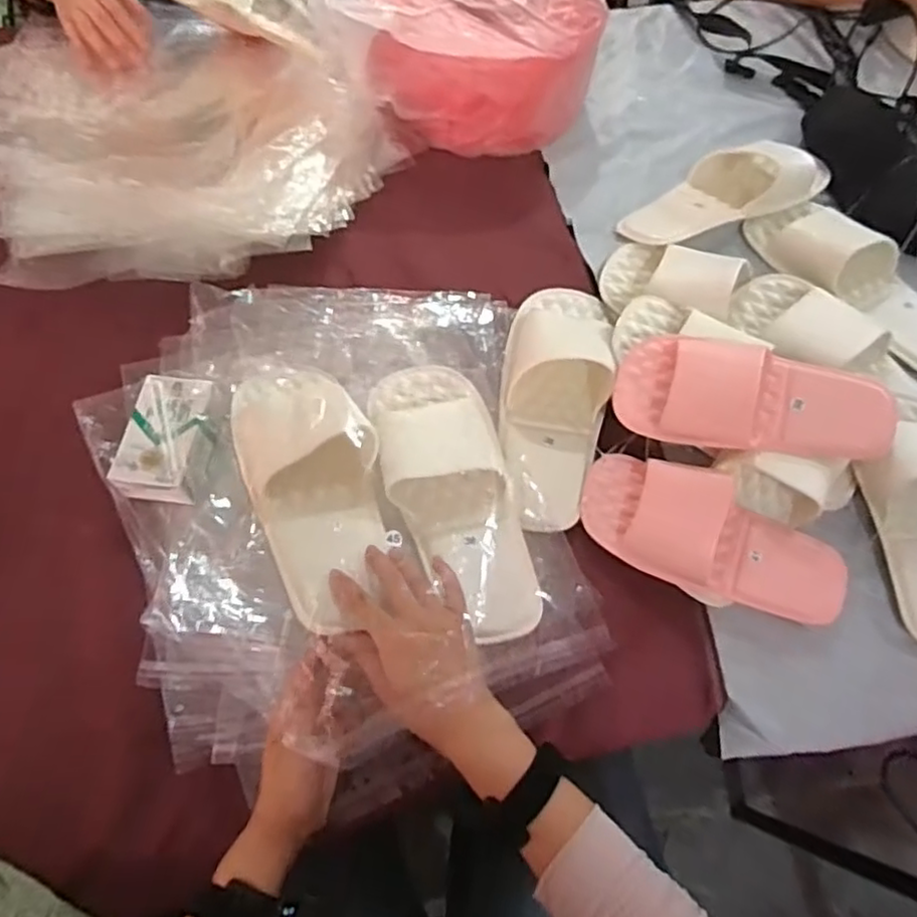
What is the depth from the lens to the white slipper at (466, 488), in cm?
58.6
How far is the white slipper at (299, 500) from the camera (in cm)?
56.9
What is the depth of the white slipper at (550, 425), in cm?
66.3
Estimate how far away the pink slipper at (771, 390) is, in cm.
60.7
